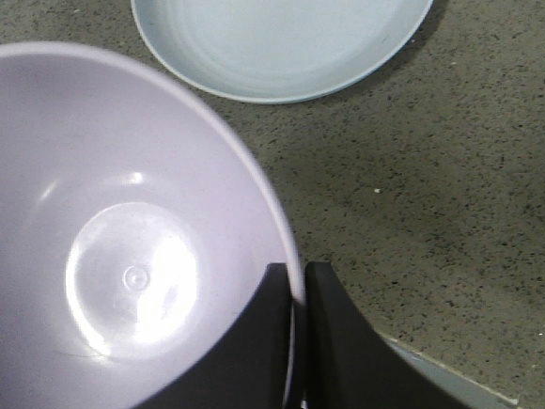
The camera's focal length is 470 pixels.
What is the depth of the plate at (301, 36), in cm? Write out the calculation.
Physical size ≈ 17.9 cm
Endpoints: (142, 36), (411, 36)
Size in the image = 411 - 142 = 269 px
Depth = focal length * physical size / size in the image = 470 * 17.9 / 269 = 31.3 cm
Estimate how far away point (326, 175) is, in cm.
30.0
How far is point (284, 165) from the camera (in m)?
0.307
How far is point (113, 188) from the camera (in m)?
0.157
